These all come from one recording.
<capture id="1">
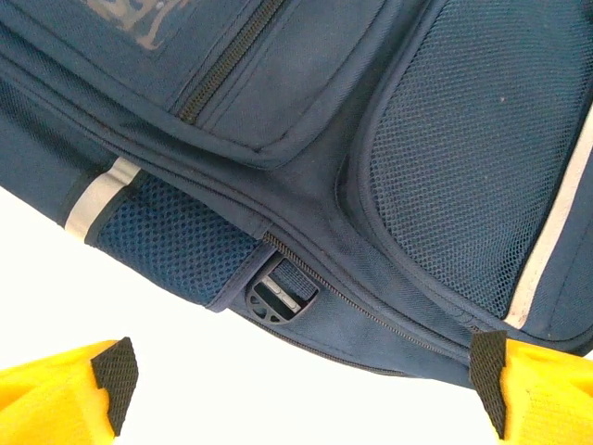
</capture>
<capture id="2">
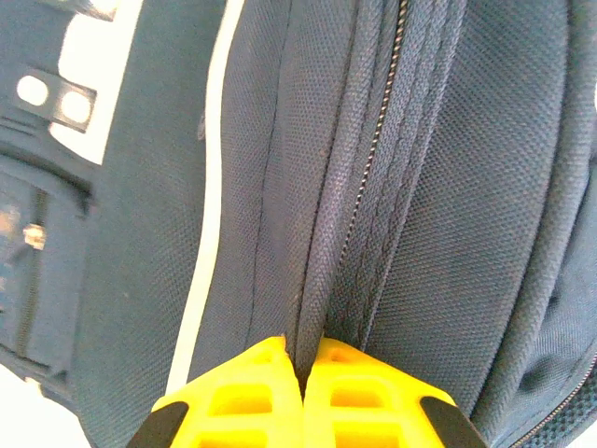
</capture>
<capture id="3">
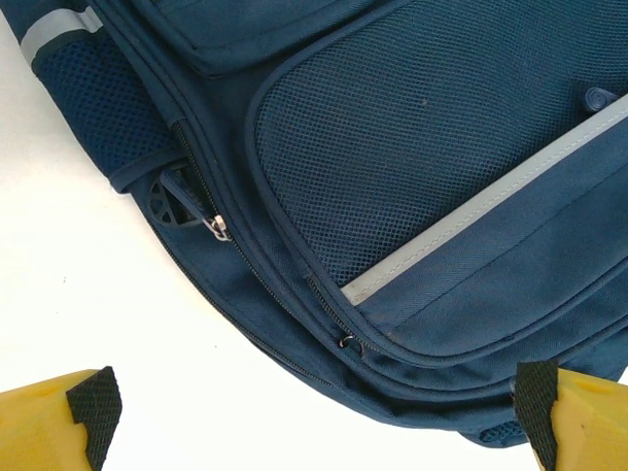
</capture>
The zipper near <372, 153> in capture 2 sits 7.3 cm from the camera.
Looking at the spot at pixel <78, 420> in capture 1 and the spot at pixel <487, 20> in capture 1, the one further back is the spot at pixel <487, 20> in capture 1.
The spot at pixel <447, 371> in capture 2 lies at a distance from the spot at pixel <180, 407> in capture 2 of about 5.6 cm.
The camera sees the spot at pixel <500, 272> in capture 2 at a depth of 7.6 cm.
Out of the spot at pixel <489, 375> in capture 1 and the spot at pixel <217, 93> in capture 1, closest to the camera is the spot at pixel <489, 375> in capture 1.
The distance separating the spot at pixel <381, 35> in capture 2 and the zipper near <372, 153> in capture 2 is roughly 2.2 cm.
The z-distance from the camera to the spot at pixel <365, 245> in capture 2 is 7.9 cm.
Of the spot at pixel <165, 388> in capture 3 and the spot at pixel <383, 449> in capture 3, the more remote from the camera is the spot at pixel <383, 449> in capture 3.
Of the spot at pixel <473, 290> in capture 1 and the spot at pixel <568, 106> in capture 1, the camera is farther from the spot at pixel <568, 106> in capture 1.
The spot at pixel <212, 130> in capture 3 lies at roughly 18.5 cm from the camera.
